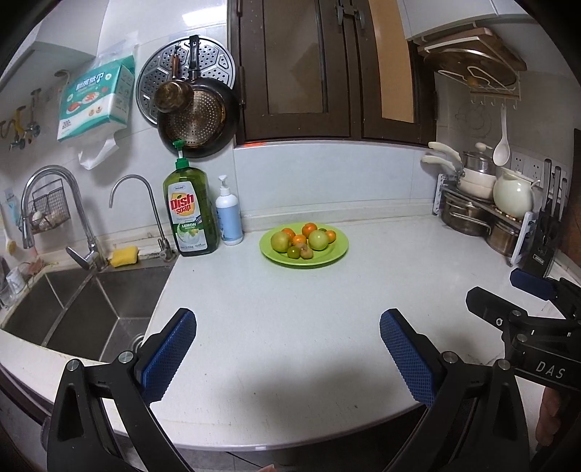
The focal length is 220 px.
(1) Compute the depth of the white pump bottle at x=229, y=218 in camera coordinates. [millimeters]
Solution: It's 556 mm away.
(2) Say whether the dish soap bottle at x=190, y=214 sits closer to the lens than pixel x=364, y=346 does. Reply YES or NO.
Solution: NO
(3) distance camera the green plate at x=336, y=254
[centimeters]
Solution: Depth: 49.9 cm.
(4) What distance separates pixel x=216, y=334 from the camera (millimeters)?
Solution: About 330 mm from the camera.
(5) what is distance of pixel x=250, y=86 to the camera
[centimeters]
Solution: Pixel x=250, y=86 sits about 53.7 cm away.
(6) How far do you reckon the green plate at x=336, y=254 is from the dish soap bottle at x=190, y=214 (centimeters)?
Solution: ~35.8 cm
